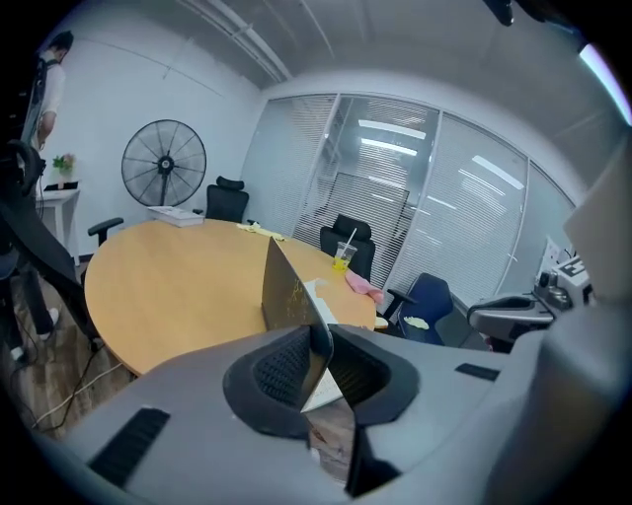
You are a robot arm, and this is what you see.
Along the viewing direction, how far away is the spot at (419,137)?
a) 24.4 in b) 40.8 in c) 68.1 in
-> b
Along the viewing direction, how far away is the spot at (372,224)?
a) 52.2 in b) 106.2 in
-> a
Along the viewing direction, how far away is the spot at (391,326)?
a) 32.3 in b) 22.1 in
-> a
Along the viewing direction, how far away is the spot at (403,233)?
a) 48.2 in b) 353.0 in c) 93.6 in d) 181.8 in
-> a
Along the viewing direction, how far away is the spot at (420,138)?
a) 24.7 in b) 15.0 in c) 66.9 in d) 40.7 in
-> d
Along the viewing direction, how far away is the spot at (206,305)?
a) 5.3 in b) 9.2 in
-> b
